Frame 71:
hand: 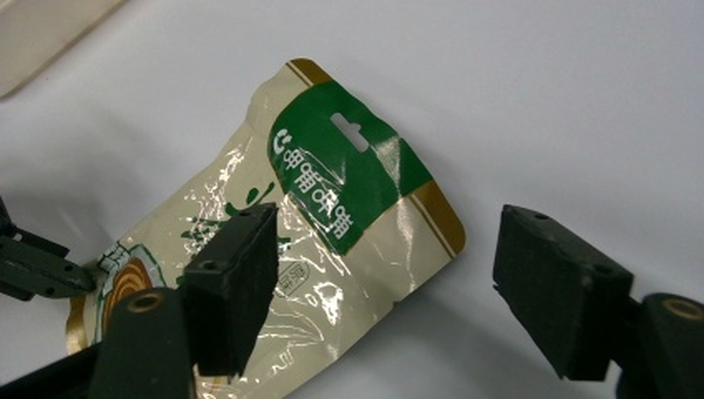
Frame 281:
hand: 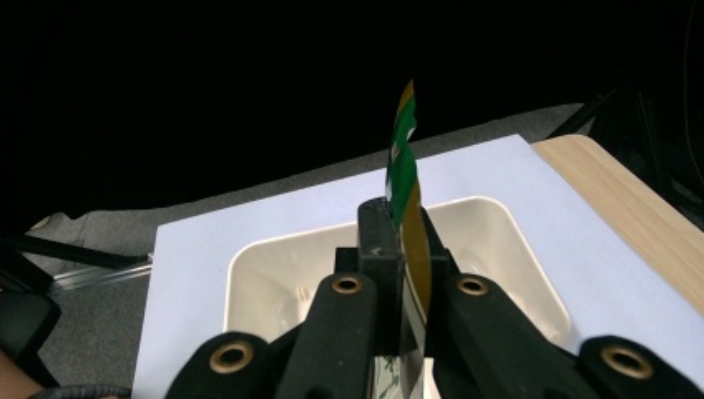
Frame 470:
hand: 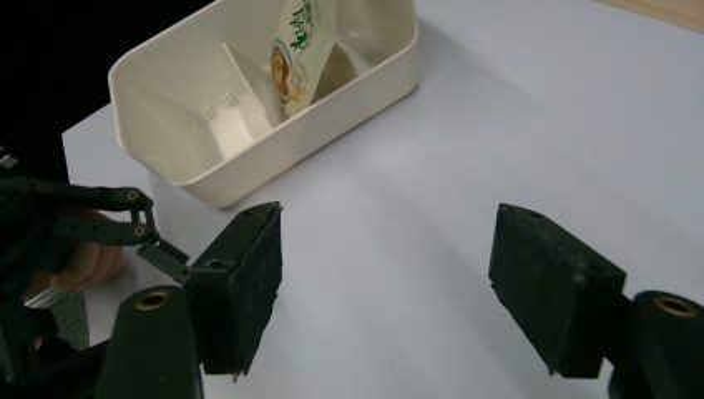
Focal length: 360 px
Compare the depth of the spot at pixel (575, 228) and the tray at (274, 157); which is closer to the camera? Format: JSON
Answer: {"answer": "spot at pixel (575, 228)"}
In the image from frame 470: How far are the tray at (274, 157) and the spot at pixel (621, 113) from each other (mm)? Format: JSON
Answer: {"answer_mm": 248}
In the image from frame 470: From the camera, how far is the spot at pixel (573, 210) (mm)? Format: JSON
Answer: {"answer_mm": 220}
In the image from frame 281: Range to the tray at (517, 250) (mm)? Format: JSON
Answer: {"answer_mm": 291}
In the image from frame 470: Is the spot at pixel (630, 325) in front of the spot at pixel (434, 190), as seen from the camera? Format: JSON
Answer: {"answer": true}
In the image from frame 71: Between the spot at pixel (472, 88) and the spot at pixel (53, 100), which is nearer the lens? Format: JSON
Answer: {"answer": "spot at pixel (472, 88)"}
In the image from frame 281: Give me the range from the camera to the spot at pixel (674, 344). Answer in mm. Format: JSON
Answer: {"answer_mm": 296}
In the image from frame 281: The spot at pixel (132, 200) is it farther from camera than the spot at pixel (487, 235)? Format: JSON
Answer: {"answer": true}
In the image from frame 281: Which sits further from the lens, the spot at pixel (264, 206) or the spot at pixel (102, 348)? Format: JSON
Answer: {"answer": "spot at pixel (102, 348)"}
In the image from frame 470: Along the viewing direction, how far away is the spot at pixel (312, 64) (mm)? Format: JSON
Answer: {"answer_mm": 255}
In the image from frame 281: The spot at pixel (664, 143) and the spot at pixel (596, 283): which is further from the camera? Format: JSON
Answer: {"answer": "spot at pixel (664, 143)"}
